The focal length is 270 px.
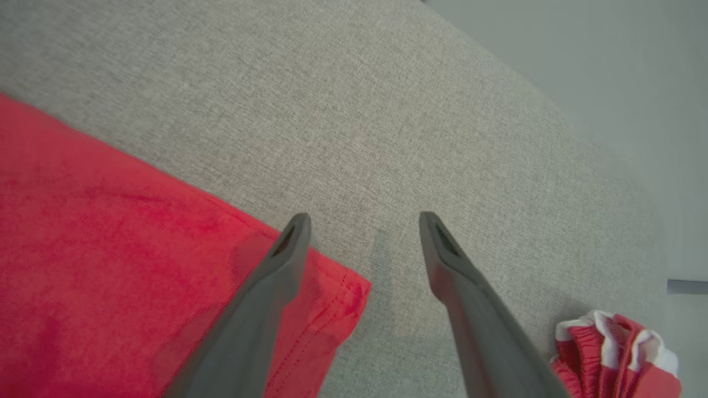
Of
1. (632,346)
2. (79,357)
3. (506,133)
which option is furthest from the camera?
(506,133)

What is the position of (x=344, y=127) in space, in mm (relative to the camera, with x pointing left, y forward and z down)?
(5, 157, -40)

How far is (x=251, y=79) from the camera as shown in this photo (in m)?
0.145

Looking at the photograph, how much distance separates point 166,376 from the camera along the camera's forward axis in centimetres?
11.0

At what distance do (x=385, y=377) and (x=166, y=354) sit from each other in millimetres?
104

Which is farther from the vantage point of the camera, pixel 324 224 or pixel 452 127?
pixel 452 127

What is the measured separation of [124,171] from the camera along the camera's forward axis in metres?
0.115

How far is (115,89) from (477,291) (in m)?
0.170

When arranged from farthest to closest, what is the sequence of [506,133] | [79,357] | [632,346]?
[506,133] > [632,346] > [79,357]

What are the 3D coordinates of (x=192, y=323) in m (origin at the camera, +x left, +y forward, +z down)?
(0.069, 0.116, 0.055)

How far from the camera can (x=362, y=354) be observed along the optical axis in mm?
139

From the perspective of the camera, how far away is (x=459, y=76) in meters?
0.203

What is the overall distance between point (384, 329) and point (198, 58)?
0.172 m

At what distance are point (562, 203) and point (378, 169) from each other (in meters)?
0.160

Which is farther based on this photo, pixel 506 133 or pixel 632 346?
pixel 506 133

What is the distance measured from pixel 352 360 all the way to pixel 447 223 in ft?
0.309

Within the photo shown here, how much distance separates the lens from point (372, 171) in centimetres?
15.8

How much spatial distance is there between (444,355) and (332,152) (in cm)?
13.1

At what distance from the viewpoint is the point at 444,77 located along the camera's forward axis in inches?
7.73

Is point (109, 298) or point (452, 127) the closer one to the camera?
point (109, 298)

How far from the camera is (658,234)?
10.10 inches

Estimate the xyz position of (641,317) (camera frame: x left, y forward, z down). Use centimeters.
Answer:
(-24.4, 21.6, 10.2)

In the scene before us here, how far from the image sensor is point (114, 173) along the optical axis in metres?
0.114
